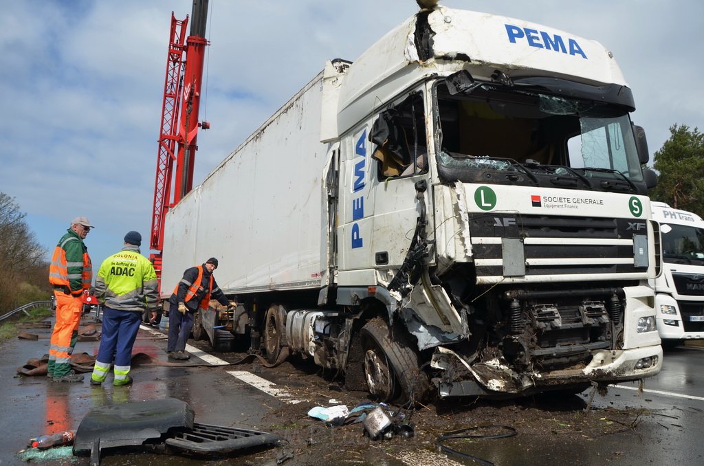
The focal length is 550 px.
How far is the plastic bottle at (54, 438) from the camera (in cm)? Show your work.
Edges: (28, 443), (75, 436)
Real size ≈ 32.9 cm
Apparent size = sqrt((75 - 28)^2 + (443 - 436)^2) = 48 px
Depth = focal length * real size / apparent size = 550 * 32.9 / 48 = 377.0 cm
